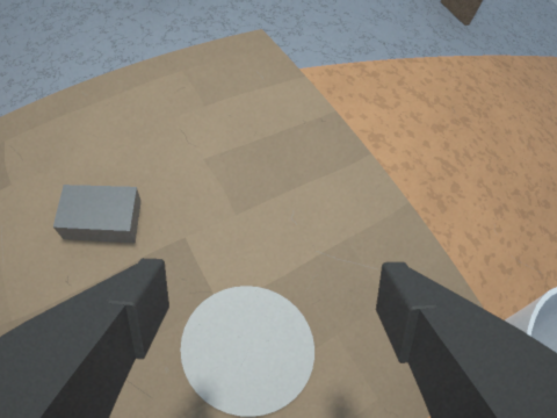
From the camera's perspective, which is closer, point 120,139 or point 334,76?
point 120,139

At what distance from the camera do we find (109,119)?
298 millimetres

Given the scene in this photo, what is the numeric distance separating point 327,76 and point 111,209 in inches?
9.75

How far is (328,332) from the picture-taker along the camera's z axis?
0.790ft

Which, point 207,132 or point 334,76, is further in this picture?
point 334,76

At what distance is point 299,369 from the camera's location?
0.222m

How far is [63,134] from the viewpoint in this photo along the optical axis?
0.929 ft

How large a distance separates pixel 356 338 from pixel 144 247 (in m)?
0.159

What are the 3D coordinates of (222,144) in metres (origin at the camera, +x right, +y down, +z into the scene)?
(-0.046, -0.053, 0.301)

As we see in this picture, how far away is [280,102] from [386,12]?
6.643 feet

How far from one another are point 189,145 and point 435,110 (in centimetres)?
25.7

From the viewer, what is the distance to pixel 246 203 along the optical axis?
0.914 feet

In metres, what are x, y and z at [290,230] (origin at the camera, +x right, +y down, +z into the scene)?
(0.009, 0.016, 0.273)

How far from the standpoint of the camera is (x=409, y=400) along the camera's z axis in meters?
0.224

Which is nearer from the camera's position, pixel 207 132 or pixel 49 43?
pixel 207 132

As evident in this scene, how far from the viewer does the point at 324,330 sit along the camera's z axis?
9.50 inches

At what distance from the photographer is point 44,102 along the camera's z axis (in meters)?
0.297
